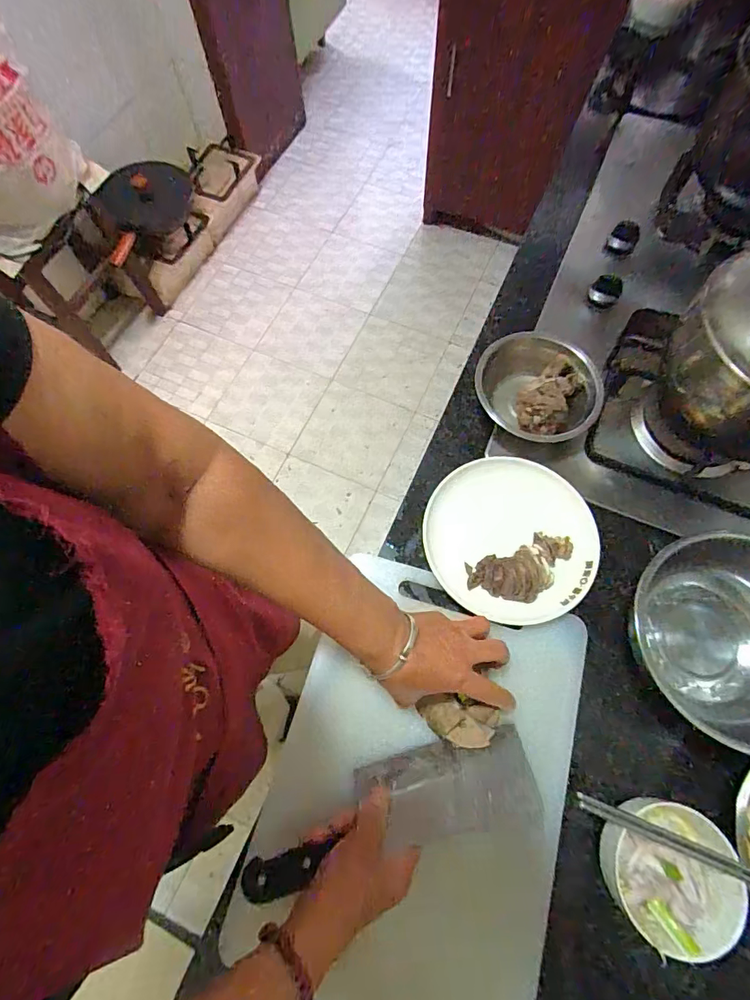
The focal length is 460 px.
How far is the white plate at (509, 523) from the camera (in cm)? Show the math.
Opposite edges: (422, 543), (600, 543)
Actual size: about 20.9 cm
Size in pixels = 600 - 422 = 178 px
Depth = focal length * actual size / size in pixels = 460 * 20.9 / 178 = 54.0 cm
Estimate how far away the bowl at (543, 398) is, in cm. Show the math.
Opposite edges: (474, 388), (604, 388)
Actual size: about 16.8 cm
Size in pixels = 604 - 474 = 130 px
Depth = focal length * actual size / size in pixels = 460 * 16.8 / 130 = 59.4 cm
